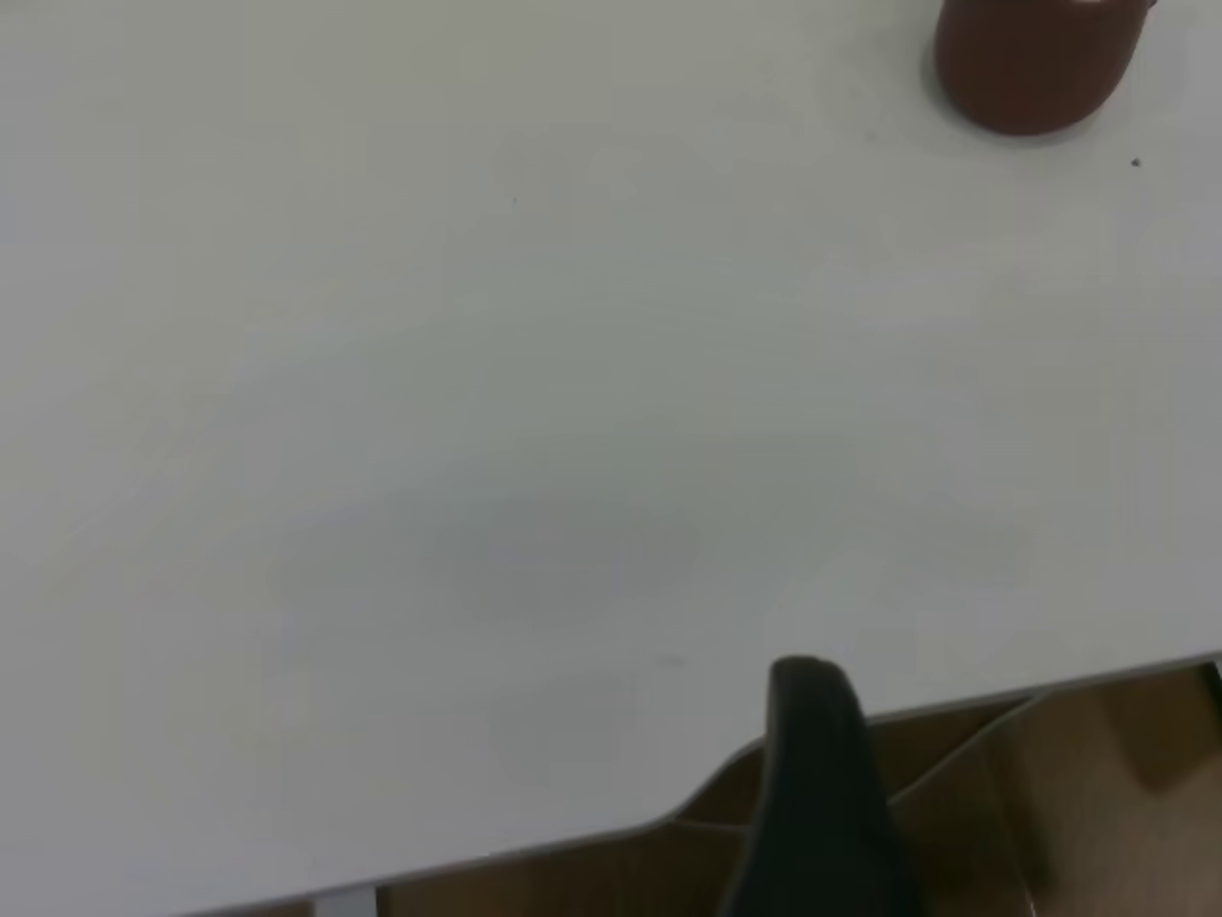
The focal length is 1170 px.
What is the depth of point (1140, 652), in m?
0.47
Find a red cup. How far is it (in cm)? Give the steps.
Pixel: (1032, 67)
Opposite edges: (936, 67), (1127, 67)
Span in the image = 1127 - 936 = 191 px
Physical span: about 8.7 cm
Distance from the camera = focal length * physical span / span in the image = 1170 * 8.7 / 191 = 53.3 cm
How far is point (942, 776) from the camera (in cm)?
136.2
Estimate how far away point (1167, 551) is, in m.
0.49
